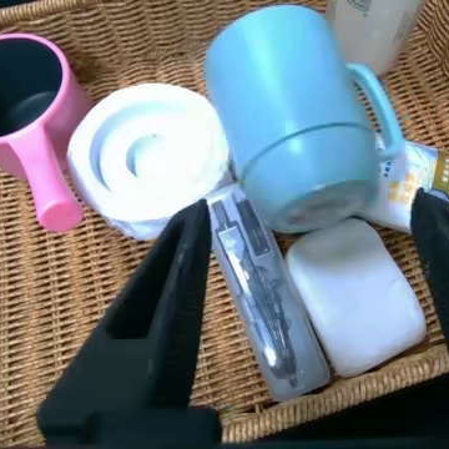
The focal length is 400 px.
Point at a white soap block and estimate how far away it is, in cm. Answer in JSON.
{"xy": [353, 286], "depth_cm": 22.6}
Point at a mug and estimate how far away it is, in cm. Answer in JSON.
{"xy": [9, 101], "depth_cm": 29.5}
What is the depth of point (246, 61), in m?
0.170
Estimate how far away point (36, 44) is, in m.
0.267
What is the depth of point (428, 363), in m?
0.185
